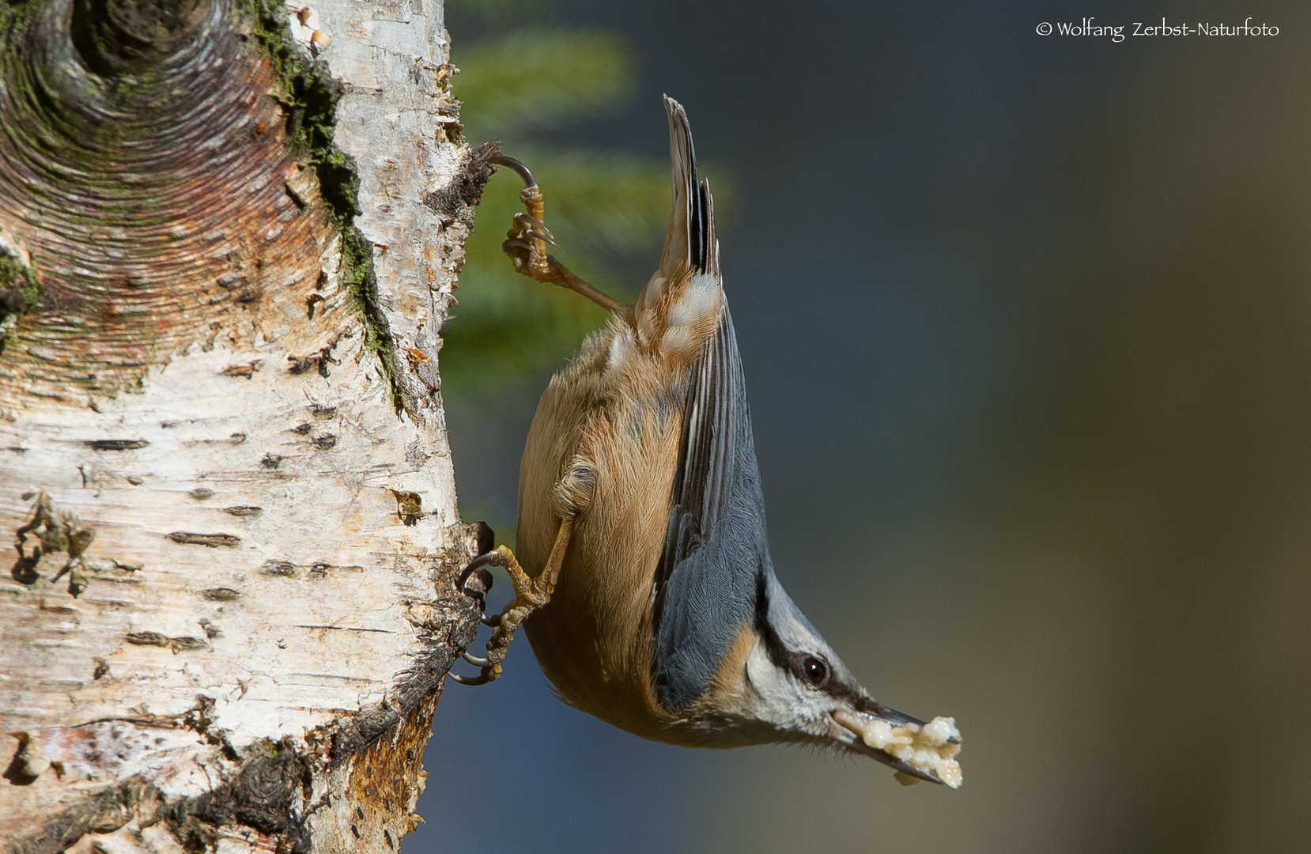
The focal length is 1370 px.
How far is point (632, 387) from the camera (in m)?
0.25
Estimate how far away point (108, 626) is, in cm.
15.7
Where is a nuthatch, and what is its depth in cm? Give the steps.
Pixel: (670, 527)
Edge pixels: (513, 160), (743, 742)
Size in pixels = sqrt((743 - 513)**2 + (742 - 160)**2) = 626 px
True size ~ 11.5 cm
Distance = focal length * true size / size in pixels = 1370 * 11.5 / 626 = 25.2 cm
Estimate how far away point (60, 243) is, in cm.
15.4
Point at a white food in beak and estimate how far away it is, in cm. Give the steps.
Pixel: (912, 744)
Edge pixels: (833, 715), (960, 764)
Size in pixels = sqrt((960 - 833)**2 + (764 - 715)**2) = 136 px
True size ~ 2.6 cm
Distance = focal length * true size / size in pixels = 1370 * 2.6 / 136 = 26.2 cm
